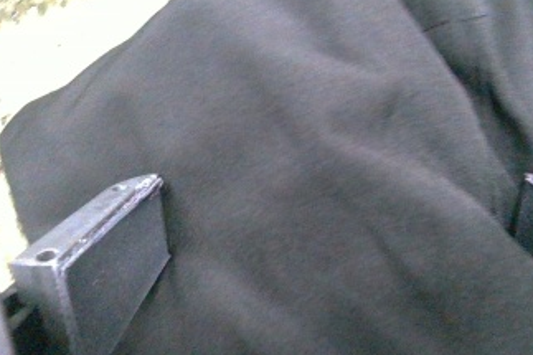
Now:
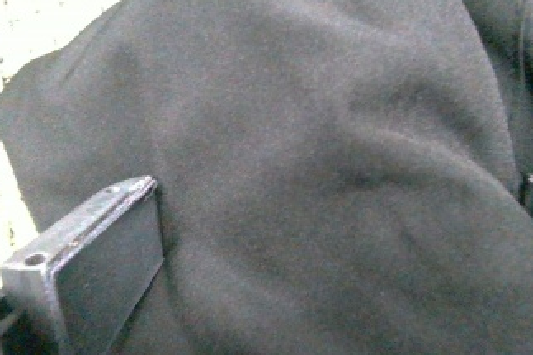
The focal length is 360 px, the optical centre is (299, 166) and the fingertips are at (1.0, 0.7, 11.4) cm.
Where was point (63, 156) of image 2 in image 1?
[64, 182]
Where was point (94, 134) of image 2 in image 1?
[95, 162]
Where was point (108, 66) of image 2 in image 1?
[107, 102]
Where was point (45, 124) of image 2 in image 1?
[47, 154]
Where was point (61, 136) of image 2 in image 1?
[63, 164]
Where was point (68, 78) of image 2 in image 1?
[68, 113]
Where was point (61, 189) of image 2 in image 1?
[60, 213]
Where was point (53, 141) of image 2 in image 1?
[55, 168]
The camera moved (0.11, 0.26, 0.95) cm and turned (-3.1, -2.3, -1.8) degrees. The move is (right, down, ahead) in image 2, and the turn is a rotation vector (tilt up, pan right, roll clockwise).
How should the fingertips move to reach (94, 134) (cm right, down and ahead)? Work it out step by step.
Same point in image 1: (95, 162)
Lens distortion: small
With the camera's turn undone = (95, 162) rotated by (3.1, 2.3, 1.8) degrees = (114, 137)
Disparity in x = 114 - 94 = 20 px
Pixels from centre = 114 - 299 = -185 px
Depth = (focal length * move right - pixels from centre * move ahead) / disparity = (360 * 0.11 - (-185) * 0.95) / 20 = (39.6 - (-175.75)) / 20 = 215.35 / 20 = 10.8 cm
Right of the camera = (x - centre x) * depth / focal length = (94 - 299) * 10.8 / 360 = -6.2 cm
Down from the camera = (y - centre y) * depth / focal length = (134 - 166) * 10.8 / 360 = -1.0 cm
From the fingertips = (right, down, depth) - fingertips = (-6.2, -1.0, 10.8) - (1.0, 0.7, 11.4) = (-7.2, -1.7, -0.6) cm
Between the fingers? no
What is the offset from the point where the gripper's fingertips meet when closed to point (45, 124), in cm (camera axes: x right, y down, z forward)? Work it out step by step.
Same point in image 1: (47, 154)
Lens distortion: small
With the camera's turn undone = (47, 154) rotated by (3.1, 2.3, 1.8) degrees = (68, 128)
Disparity in x = 68 - 45 = 23 px
Pixels from centre = 68 - 299 = -231 px
Depth = (focal length * move right - pixels from centre * move ahead) / disparity = (360 * 0.11 - (-231) * 0.95) / 23 = (39.6 - (-219.45)) / 23 = 259.05 / 23 = 11.3 cm
Right of the camera = (x - centre x) * depth / focal length = (45 - 299) * 11.3 / 360 = -8.0 cm
Down from the camera = (y - centre y) * depth / focal length = (124 - 166) * 11.3 / 360 = -1.3 cm
From the fingertips = (right, down, depth) - fingertips = (-8.0, -1.3, 11.3) - (1.0, 0.7, 11.4) = (-9.0, -2.0, -0.1) cm
Between the fingers? no
